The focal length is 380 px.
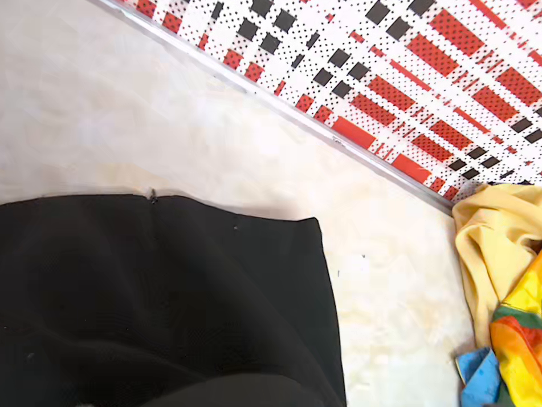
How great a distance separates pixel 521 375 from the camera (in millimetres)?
406

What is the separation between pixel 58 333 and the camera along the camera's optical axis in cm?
21.8

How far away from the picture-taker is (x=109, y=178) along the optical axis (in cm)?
32.3

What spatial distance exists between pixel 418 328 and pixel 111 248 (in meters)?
0.330

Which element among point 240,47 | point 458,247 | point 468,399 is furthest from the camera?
point 458,247

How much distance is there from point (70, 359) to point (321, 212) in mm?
283

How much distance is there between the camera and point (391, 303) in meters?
0.421

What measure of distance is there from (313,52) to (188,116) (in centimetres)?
17.9

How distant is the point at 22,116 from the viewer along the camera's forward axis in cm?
30.9

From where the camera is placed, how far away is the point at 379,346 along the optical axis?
38.6cm

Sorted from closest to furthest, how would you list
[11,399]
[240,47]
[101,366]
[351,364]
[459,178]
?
[11,399] → [101,366] → [351,364] → [240,47] → [459,178]

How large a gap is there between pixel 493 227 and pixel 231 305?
415mm

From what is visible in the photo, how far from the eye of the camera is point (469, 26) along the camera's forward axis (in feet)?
1.364

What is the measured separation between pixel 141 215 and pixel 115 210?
0.020 metres

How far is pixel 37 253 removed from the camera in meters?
0.233

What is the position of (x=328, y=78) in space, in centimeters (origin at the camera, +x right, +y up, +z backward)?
(7.6, 15.0, -49.7)

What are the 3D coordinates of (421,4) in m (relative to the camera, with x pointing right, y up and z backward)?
(0.161, 0.197, -0.407)

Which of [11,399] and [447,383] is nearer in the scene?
[11,399]

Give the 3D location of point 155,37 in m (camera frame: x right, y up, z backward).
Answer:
(-0.128, 0.173, -0.439)

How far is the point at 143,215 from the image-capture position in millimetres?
316

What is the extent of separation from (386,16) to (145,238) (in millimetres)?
334

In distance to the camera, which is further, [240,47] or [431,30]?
[240,47]

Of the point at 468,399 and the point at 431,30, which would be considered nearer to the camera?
the point at 468,399
